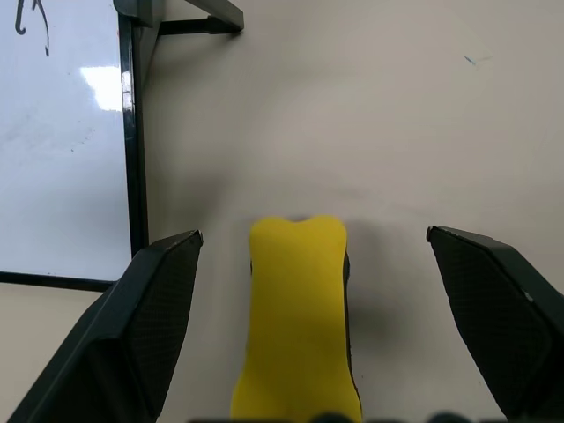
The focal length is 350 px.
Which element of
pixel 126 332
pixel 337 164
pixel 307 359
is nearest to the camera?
pixel 126 332

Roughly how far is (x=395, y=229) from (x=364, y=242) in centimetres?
1.3

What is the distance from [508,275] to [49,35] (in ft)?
0.52

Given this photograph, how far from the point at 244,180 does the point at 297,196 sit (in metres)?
0.02

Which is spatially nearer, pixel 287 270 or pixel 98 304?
pixel 98 304

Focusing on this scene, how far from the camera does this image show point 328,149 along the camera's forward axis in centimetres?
14.7

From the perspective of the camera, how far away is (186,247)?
8.9 cm

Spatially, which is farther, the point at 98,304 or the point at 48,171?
the point at 48,171

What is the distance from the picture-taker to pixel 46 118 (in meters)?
0.12

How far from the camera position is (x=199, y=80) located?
0.15 meters

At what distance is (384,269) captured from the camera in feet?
0.43

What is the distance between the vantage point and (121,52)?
11.7 centimetres

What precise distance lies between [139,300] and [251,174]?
9.1 centimetres

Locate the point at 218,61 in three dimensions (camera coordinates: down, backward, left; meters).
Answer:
(-0.066, -0.152, 0.026)

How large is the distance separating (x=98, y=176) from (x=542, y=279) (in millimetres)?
132

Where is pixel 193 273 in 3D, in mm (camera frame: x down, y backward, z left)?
(17, -95, 23)

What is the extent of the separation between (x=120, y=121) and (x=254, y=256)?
0.07m

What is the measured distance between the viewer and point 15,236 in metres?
0.13

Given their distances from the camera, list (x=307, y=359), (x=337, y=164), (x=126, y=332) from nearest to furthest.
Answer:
(x=126, y=332) < (x=307, y=359) < (x=337, y=164)

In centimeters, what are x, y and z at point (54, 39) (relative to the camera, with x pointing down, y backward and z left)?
(-6.1, -12.2, 7.9)

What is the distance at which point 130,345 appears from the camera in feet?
0.20

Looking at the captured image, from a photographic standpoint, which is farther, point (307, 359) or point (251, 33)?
point (251, 33)

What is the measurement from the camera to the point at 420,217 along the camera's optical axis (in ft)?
0.44
